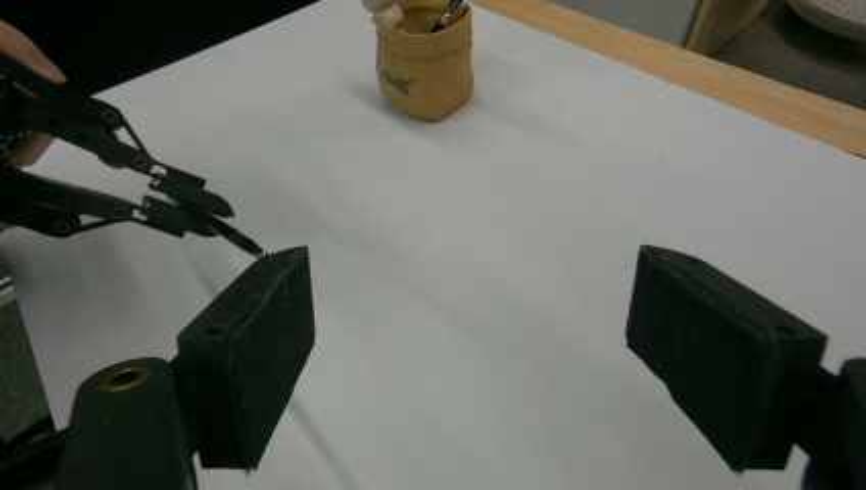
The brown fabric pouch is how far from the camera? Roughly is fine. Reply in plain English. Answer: Somewhere near 0.34 metres.
